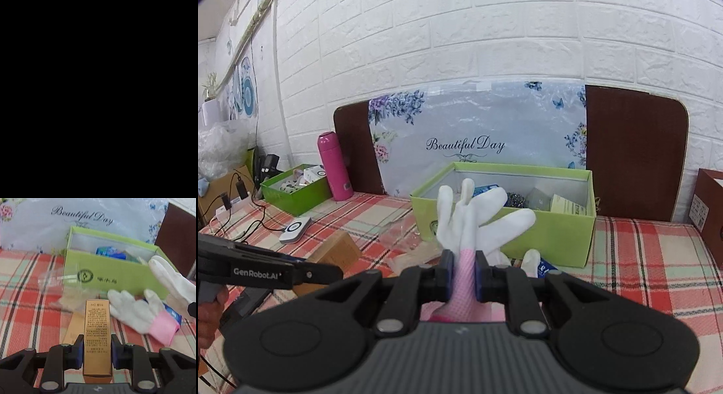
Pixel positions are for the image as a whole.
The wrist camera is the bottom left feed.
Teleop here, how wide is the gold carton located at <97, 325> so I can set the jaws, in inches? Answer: Maybe 0.9 in.
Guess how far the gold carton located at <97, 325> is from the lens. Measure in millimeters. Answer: I'd estimate 142 mm.
